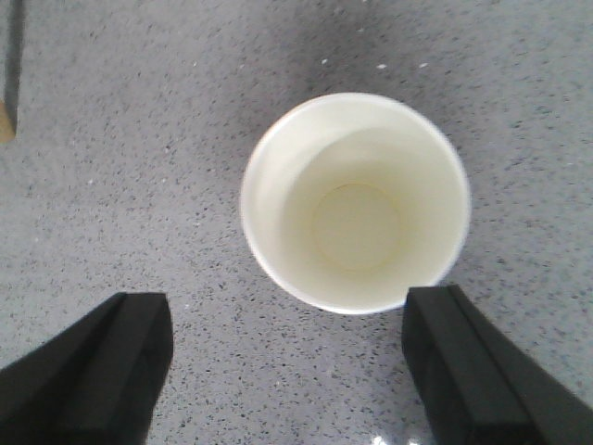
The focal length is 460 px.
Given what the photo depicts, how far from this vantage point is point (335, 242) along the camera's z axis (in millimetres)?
286

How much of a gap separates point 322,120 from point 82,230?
21.3 centimetres

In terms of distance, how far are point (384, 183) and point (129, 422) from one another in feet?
0.676

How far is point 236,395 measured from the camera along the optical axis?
297 mm

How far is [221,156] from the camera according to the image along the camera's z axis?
0.322 m

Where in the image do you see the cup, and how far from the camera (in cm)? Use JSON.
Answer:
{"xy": [357, 204], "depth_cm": 28.5}

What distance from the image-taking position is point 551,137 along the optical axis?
0.292 m

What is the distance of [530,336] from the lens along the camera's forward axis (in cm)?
27.5

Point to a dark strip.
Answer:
(11, 56)

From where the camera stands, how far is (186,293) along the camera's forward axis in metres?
0.311

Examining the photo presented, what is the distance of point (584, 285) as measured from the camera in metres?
0.275

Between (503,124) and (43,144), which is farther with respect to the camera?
(43,144)

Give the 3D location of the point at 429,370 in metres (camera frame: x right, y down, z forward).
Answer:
(0.029, 0.034, 0.093)

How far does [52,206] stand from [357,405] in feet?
0.824

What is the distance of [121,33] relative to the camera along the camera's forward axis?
348mm

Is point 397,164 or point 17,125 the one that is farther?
point 17,125

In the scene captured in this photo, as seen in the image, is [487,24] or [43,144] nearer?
[487,24]

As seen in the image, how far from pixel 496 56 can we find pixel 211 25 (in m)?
0.201

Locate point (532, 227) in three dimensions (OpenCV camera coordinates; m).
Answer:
(0.154, 0.015, 0.285)
